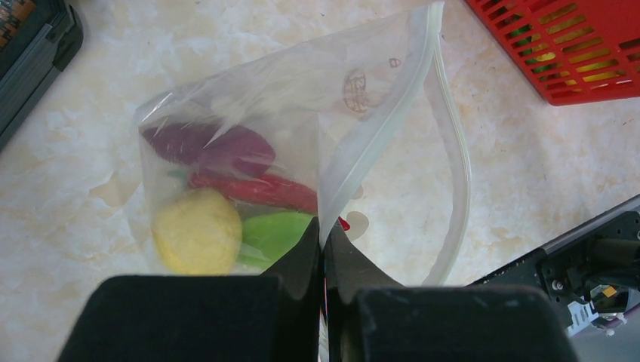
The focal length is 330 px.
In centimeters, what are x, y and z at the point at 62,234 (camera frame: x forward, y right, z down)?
(28.8, -23.5, 4.8)

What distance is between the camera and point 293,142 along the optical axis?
331mm

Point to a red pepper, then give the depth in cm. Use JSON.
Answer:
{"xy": [256, 188], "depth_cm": 31.2}

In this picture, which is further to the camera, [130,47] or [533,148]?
[533,148]

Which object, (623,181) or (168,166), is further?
(623,181)

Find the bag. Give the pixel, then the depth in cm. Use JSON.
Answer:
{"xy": [249, 113], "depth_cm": 33.6}

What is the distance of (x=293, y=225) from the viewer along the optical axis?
0.305 metres

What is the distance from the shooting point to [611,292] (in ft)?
1.515

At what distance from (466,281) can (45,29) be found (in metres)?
0.485

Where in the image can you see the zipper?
(389,124)

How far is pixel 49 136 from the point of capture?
0.942ft

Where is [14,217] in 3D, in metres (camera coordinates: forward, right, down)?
(0.279, -0.269, 0.031)

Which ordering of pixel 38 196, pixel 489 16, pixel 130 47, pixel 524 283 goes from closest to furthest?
pixel 38 196 → pixel 130 47 → pixel 489 16 → pixel 524 283

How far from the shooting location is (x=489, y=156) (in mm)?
419

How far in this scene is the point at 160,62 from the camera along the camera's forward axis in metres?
0.314

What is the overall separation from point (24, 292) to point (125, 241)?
8.7cm

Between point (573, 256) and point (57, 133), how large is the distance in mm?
612

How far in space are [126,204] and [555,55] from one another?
482 millimetres

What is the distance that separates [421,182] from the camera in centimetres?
39.0

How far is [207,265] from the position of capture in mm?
295
